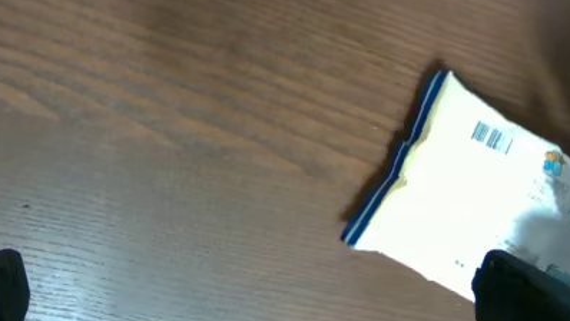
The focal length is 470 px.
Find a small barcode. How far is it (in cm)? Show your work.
Position in the image: (487, 133)
Opposite edges: (475, 129), (509, 146)
Size in the image = √((509 − 475)² + (146 − 129)²) = 38 px
Real size ≈ 2.6 cm
Depth = focal length × real size ÷ size in the image = 470 × 2.6 ÷ 38 = 32.2 cm
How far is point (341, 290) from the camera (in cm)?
32.0
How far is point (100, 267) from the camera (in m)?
0.288
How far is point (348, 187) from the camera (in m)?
0.323
